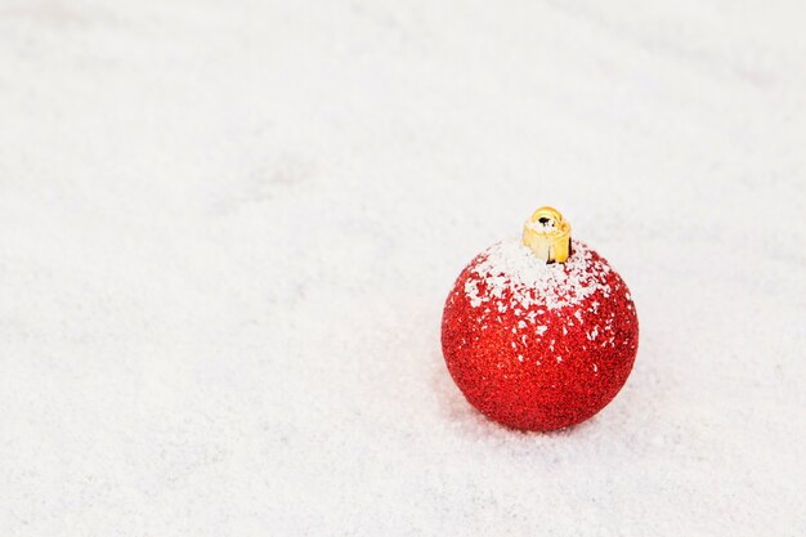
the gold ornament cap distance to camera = 44.3 centimetres
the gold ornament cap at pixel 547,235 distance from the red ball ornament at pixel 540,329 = 2.9 centimetres
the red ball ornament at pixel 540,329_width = 6.0 centimetres
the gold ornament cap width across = 1.5 centimetres
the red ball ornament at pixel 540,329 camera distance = 43.8 centimetres
